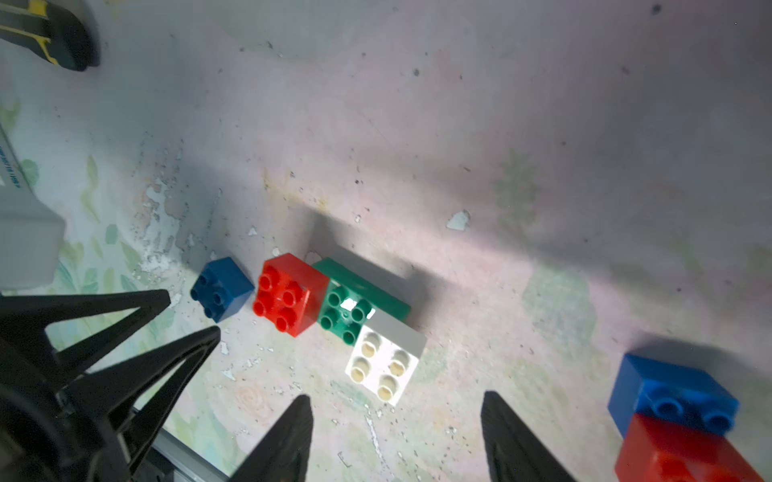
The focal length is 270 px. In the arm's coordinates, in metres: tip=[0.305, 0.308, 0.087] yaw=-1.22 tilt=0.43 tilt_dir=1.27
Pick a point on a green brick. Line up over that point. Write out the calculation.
Green brick: at (339, 318)
Where the gripper would land: (422, 331)
Gap right in the picture ≈ -0.052 m
Gap up in the picture ≈ -0.005 m, after correcting for the viewing angle (in raw pixels, the point is above the landing spot)
Picture right, in the arm's axes = (cos(yaw), sin(yaw)) = (cos(-1.22), sin(-1.22)) = (0.344, -0.939)
Picture up, in the arm's axes = (-sin(yaw), cos(yaw)) = (0.939, 0.344)
Move = gap right × picture right + gap up × picture up = -0.052 × (0.344, -0.939) + (-0.005) × (0.939, 0.344) = (-0.023, 0.047) m
New position = tip + move = (0.305, 0.308) + (-0.023, 0.047) = (0.282, 0.355) m
Distance to move = √((-0.023)² + 0.047²) = 0.052 m
Lined up before the move (within 0.02 m)? 0.052 ≥ 0.02, so no
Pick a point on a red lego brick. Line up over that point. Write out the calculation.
Red lego brick: at (290, 285)
Where the gripper would land: (422, 331)
Gap right in the picture ≈ -0.069 m
Gap up in the picture ≈ 0.019 m
Picture right, in the arm's axes = (cos(yaw), sin(yaw)) = (cos(-1.22), sin(-1.22)) = (0.344, -0.939)
Picture up, in the arm's axes = (-sin(yaw), cos(yaw)) = (0.939, 0.344)
Move = gap right × picture right + gap up × picture up = -0.069 × (0.344, -0.939) + 0.019 × (0.939, 0.344) = (-0.006, 0.071) m
New position = tip + move = (0.305, 0.308) + (-0.006, 0.071) = (0.299, 0.379) m
Distance to move = √((-0.006)² + 0.071²) = 0.071 m
Lined up before the move (within 0.02 m)? 0.071 ≥ 0.02, so no
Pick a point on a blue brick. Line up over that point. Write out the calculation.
Blue brick: at (223, 288)
Where the gripper would land: (422, 331)
Gap right in the picture ≈ -0.146 m
Gap up in the picture ≈ 0.000 m
Picture right, in the arm's axes = (cos(yaw), sin(yaw)) = (cos(-1.22), sin(-1.22)) = (0.344, -0.939)
Picture up, in the arm's axes = (-sin(yaw), cos(yaw)) = (0.939, 0.344)
Move = gap right × picture right + gap up × picture up = -0.146 × (0.344, -0.939) + 0.000 × (0.939, 0.344) = (-0.050, 0.137) m
New position = tip + move = (0.305, 0.308) + (-0.050, 0.137) = (0.255, 0.445) m
Distance to move = √((-0.050)² + 0.137²) = 0.146 m
Lined up before the move (within 0.02 m)? 0.146 ≥ 0.02, so no
